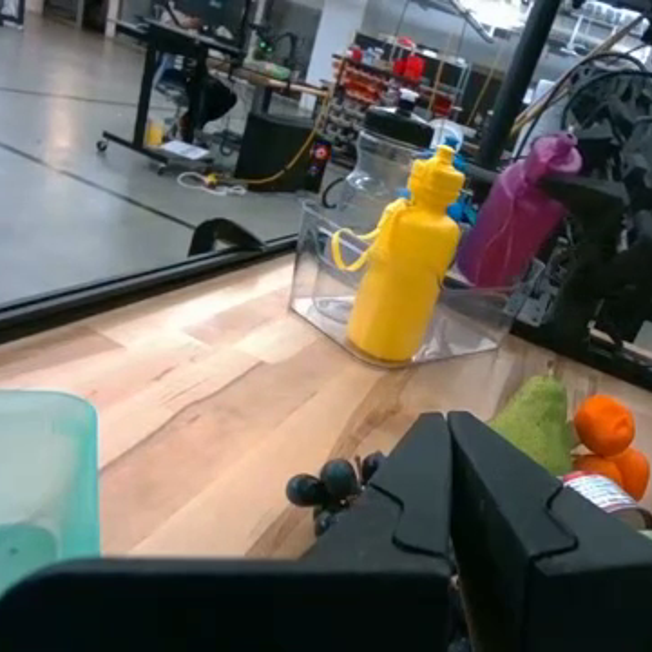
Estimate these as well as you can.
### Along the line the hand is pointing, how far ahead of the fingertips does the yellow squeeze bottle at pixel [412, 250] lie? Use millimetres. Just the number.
389

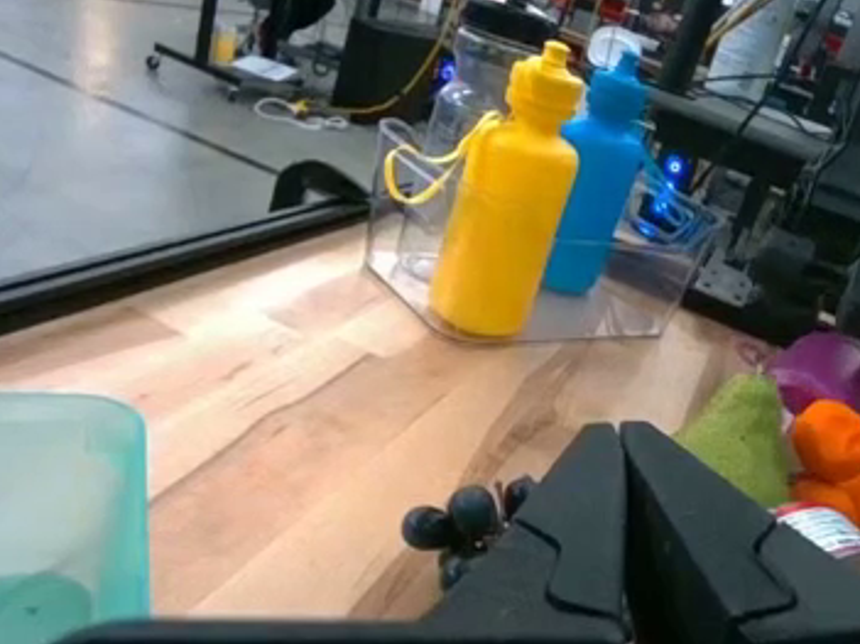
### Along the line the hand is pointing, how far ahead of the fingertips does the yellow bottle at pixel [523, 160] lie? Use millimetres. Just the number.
383

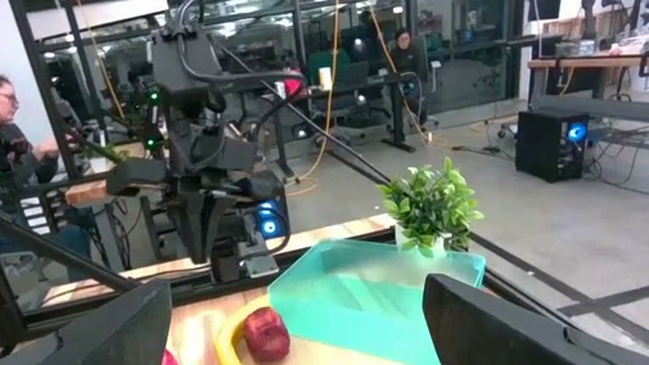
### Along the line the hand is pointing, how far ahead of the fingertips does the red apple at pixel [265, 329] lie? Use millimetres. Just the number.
348

